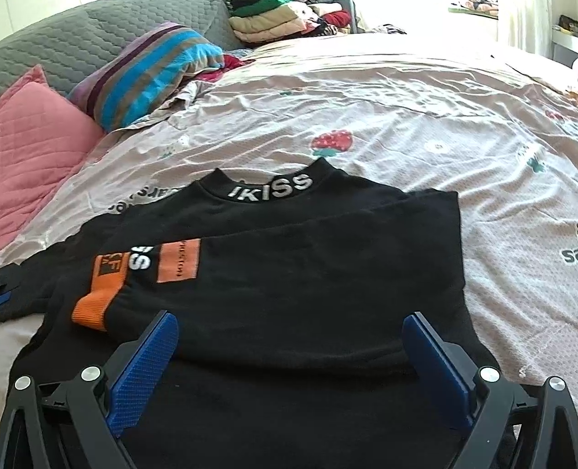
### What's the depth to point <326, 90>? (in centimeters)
51.2 centimetres

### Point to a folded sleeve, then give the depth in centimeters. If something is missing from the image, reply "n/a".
<142, 257>, 25.2 centimetres

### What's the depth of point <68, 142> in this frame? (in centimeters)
57.8 centimetres

